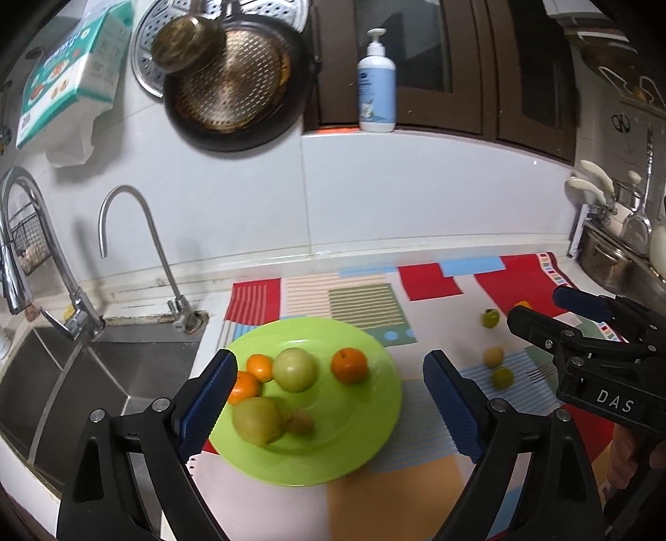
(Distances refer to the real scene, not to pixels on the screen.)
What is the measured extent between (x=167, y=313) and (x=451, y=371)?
1.545 ft

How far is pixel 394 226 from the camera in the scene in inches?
17.06

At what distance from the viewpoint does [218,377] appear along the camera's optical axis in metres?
0.089

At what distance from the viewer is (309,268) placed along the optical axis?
0.443m

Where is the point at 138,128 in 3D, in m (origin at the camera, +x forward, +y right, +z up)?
(0.271, -0.314, 0.253)

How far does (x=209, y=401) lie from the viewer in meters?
0.079

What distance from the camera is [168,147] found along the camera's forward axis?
305 millimetres

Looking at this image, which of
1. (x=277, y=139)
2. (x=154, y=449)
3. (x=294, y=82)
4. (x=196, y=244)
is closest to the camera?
(x=154, y=449)

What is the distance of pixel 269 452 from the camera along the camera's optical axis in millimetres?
198

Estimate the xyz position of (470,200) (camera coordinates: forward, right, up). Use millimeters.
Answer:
(413, 264, 156)

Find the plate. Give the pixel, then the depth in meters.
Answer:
[354,450], 0.196 meters

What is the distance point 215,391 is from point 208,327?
31.8 centimetres

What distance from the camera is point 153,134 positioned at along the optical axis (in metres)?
0.286

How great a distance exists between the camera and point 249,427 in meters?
0.192

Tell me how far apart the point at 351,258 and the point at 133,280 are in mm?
449

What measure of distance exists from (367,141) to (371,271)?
0.221 metres

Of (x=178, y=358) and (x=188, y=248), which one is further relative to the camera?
(x=188, y=248)

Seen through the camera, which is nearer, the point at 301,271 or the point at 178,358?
the point at 178,358
